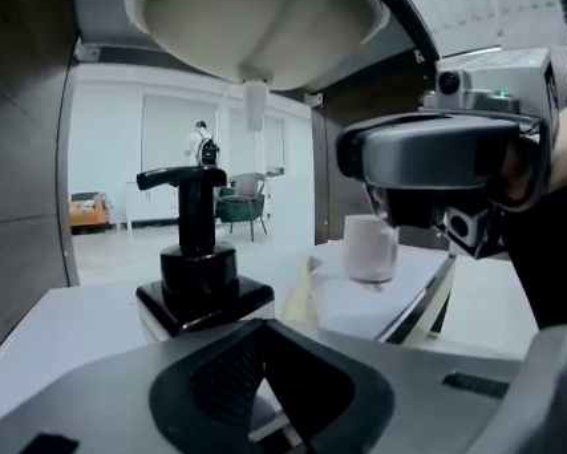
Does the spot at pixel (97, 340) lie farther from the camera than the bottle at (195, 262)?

Yes.

